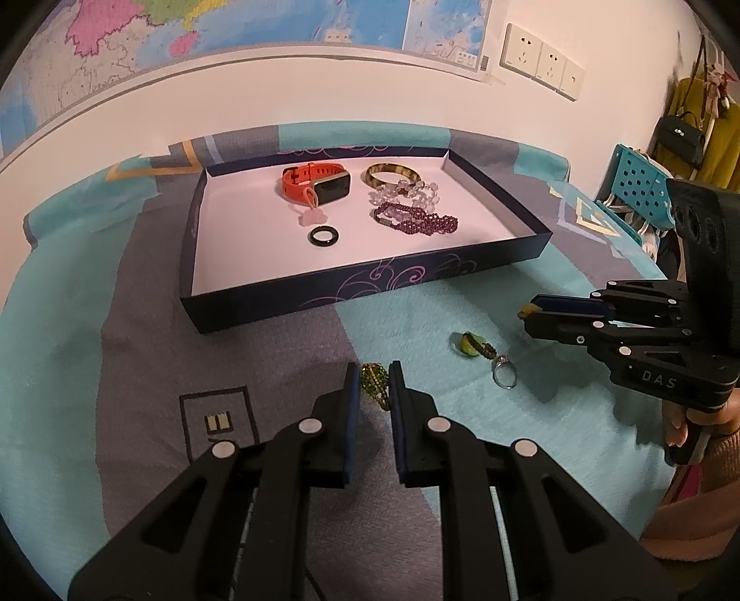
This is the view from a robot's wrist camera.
What's the camera's distance to the spot at x=249, y=308?
(A) 7.5 centimeters
(B) 14.8 centimeters
(B) 14.8 centimeters
How far away from the viewer does the spot at x=434, y=236 sit?
(A) 23.6 centimeters
(B) 37.6 centimeters
(A) 23.6 centimeters
What depth does the camera see the spot at x=144, y=388 at?
(A) 24.9 centimeters
(B) 53.5 centimeters
(C) 115.0 centimeters
(D) 11.6 centimeters
(D) 11.6 centimeters
Depth estimate for the spot at x=376, y=275, please.
(A) 33.8 centimeters
(B) 17.0 centimeters
(C) 24.0 centimeters
(B) 17.0 centimeters
dist the spot at x=299, y=154 to the spot at x=408, y=471?
(A) 61.9 centimeters
(B) 13.8 centimeters
(C) 29.2 centimeters
(C) 29.2 centimeters
does the camera sit more than 16 centimeters from the spot at x=408, y=471
(A) Yes
(B) No
(B) No
How far is the spot at x=599, y=266 from me, looking through this camera?
(A) 37.4 centimeters
(B) 26.0 centimeters
(B) 26.0 centimeters
How far is the spot at x=299, y=154 from me, looking through this camera?
(A) 48.2 centimeters
(B) 26.4 centimeters
(B) 26.4 centimeters
